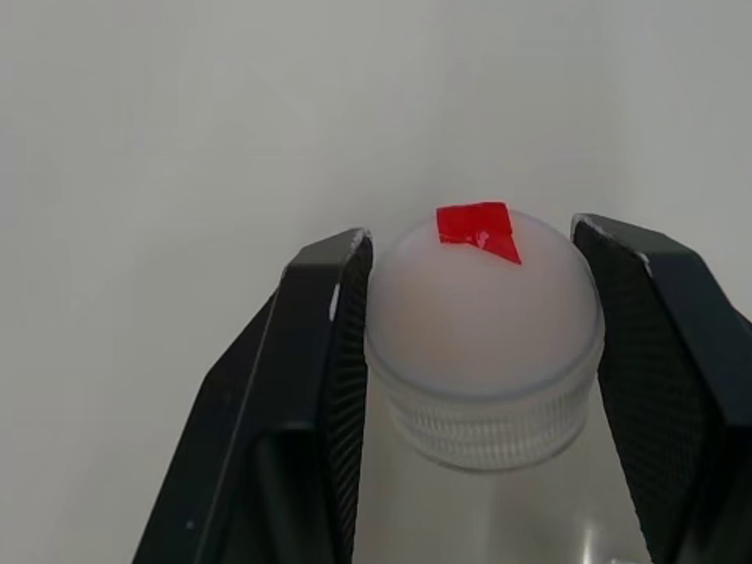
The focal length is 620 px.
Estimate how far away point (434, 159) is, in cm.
15.6
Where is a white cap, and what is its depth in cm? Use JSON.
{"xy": [483, 321], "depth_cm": 8.1}
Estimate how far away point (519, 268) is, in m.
0.086
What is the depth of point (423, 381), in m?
0.078
